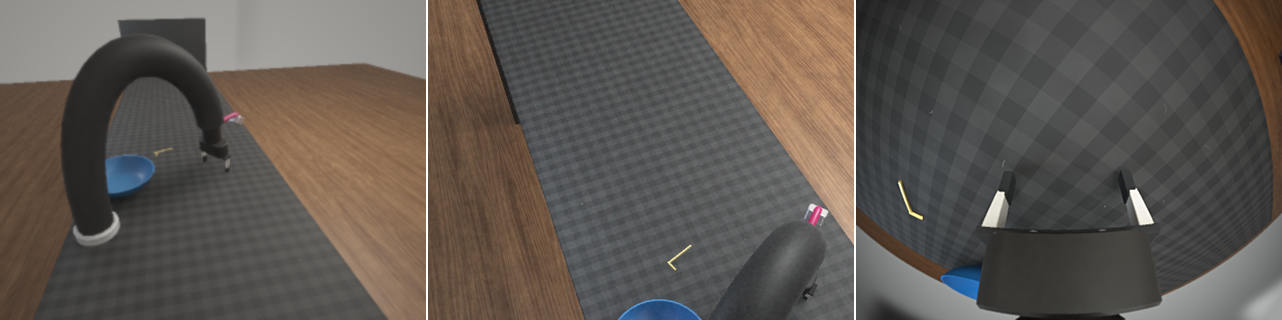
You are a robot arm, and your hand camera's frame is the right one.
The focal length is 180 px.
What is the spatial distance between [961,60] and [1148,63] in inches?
4.61

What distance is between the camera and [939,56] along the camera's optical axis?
8.8 centimetres

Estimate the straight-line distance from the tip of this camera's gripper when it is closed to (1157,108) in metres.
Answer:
0.082

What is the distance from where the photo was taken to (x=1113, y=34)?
0.087 meters

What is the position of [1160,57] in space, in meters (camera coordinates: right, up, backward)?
(0.057, 0.063, -0.093)

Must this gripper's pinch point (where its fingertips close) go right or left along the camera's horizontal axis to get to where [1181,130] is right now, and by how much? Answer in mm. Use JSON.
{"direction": "right", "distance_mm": 87}

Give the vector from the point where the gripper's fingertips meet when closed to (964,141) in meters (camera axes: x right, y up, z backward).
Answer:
(-0.078, 0.026, 0.014)

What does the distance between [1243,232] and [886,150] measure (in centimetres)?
57.9

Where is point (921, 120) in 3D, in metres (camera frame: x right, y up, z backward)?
(-0.118, 0.032, -0.112)

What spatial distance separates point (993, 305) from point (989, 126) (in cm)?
10.7

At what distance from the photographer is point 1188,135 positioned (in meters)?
0.122

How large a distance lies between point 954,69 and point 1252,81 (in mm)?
233

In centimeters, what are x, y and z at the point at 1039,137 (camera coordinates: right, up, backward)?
(-2.0, 1.5, -12.4)

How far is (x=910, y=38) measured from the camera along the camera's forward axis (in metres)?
0.075

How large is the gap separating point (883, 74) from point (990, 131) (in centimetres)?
11.9

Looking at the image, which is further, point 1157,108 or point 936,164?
point 936,164

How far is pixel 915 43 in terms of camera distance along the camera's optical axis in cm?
7.9

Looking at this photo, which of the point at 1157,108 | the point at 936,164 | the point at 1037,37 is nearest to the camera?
the point at 1037,37

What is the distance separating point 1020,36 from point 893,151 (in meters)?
0.168

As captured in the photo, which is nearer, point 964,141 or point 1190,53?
point 1190,53

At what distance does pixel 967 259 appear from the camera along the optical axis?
23.7 centimetres

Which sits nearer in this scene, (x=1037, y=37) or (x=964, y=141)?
(x=1037, y=37)

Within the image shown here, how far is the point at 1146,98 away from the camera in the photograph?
108 millimetres

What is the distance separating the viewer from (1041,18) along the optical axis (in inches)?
3.21

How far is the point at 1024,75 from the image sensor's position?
100 millimetres

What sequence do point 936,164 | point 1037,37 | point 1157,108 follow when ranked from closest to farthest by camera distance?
point 1037,37
point 1157,108
point 936,164
